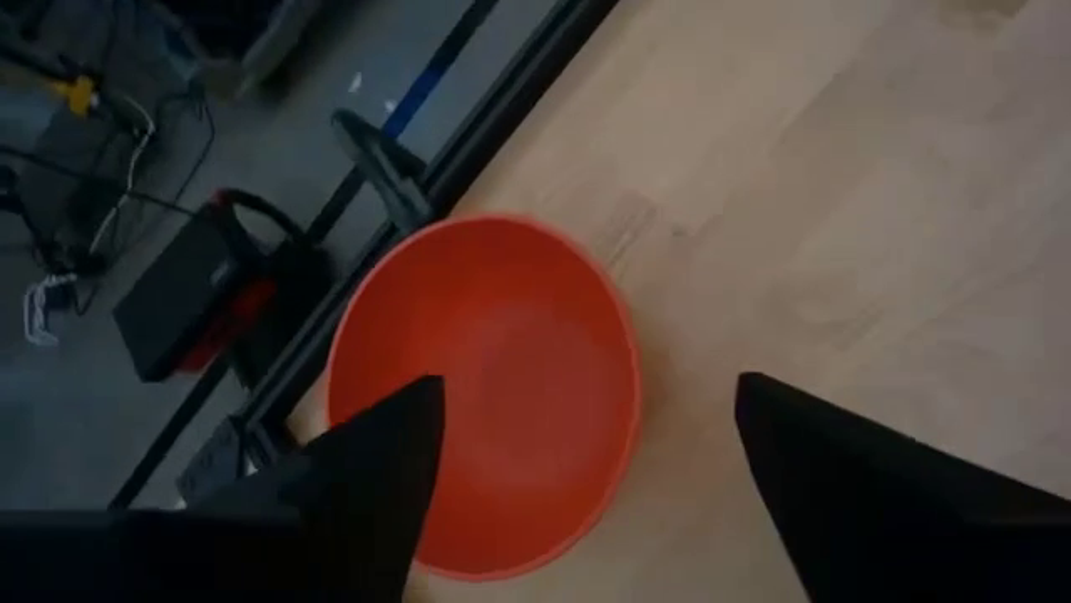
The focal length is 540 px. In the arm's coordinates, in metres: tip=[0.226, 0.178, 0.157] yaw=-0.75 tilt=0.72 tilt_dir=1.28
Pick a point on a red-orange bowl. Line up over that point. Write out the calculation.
Red-orange bowl: pixel (487, 394)
Spot straight below the gripper: (687, 438)
Error right in the picture ≈ -0.105 m
Error up in the picture ≈ 0.026 m
Picture right, in the arm's axes = (cos(yaw), sin(yaw)) = (cos(-0.75), sin(-0.75)) = (0.732, -0.682)
Picture up, in the arm's axes = (-sin(yaw), cos(yaw)) = (0.682, 0.732)
Move = error right × picture right + error up × picture up = -0.105 × (0.732, -0.682) + 0.026 × (0.682, 0.732) = (-0.059, 0.091) m
New position = tip + move = (0.226, 0.178) + (-0.059, 0.091) = (0.167, 0.269) m
Distance to move = √((-0.059)² + 0.091²) = 0.108 m
Lined up to begin with (within 0.02 m)? 0.108 ≥ 0.02, so no
